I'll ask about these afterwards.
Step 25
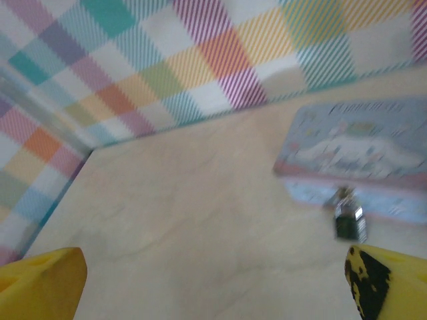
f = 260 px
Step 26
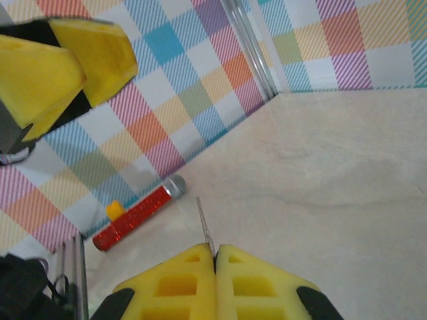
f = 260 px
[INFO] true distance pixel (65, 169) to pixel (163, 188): 28.2 centimeters
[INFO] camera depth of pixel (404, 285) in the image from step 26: 24.6 centimeters
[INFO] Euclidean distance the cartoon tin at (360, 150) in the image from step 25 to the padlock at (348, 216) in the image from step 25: 7.7 centimeters
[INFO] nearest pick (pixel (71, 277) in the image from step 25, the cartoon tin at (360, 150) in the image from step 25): Pixel (71, 277) in the image from step 25
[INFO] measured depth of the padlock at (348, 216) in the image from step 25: 30.0 centimeters
